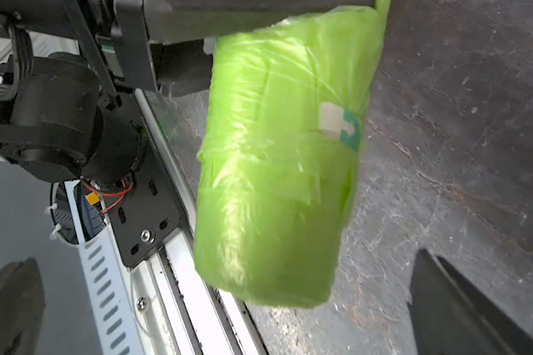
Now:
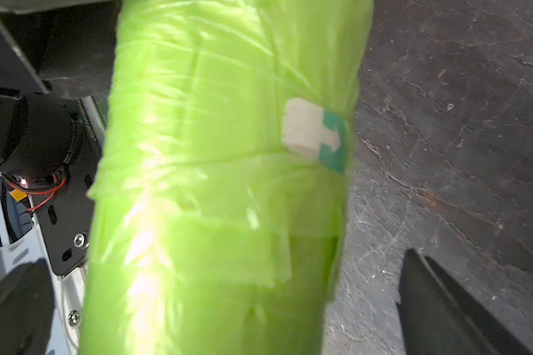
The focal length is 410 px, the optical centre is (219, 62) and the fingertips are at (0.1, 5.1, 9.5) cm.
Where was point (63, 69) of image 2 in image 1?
[172, 77]
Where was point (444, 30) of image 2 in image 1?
[467, 42]
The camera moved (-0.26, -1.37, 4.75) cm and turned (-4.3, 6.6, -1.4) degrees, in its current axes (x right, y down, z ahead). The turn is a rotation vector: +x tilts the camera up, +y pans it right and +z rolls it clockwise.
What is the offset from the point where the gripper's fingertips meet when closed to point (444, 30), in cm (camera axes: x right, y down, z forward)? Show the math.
Same point in image 1: (467, 42)
Lens distortion: small
Without the rotation = (467, 42) rotated by (4.3, -6.6, 1.4) degrees = (408, 18)
Shift in x = 408 − 444 = -36 px
Pixels from centre = 408 − 219 = 189 px
Depth = (focal length × move right − pixels from centre × move ahead) / shift = (410 × (-0.26) − 189 × 4.75) / (-36) = (-106.6 − 897.75) / (-36) = -1004.35 / (-36) = 27.9 cm
Right of the camera ≈ 15.5 cm
Down from the camera ≈ -2.0 cm
Offset = (right, down, depth) − fingertips = (15.5, -2.0, 27.9) − (0.1, 5.1, 9.5) = (15.4, -7.1, 18.4) cm
Between the fingers? no
